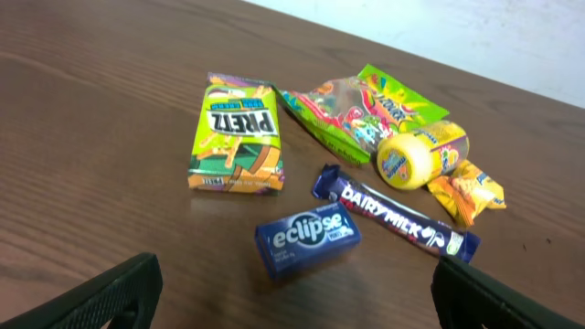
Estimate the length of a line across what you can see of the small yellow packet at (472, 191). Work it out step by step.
Actual size ≈ 5.1 cm
Endpoints: (445, 208), (491, 180)
Size in pixels = √((491 − 445)² + (208 − 180)²) = 54 px
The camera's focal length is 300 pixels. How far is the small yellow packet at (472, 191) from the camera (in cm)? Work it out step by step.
Distance = focal length × actual size / size in pixels = 300 × 5.1 / 54 = 28.3 cm
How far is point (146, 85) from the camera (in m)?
0.337
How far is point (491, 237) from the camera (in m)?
0.294
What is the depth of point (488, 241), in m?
0.288
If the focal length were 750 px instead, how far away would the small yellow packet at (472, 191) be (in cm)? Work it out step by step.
Distance = focal length × actual size / size in pixels = 750 × 5.1 / 54 = 70.8 cm
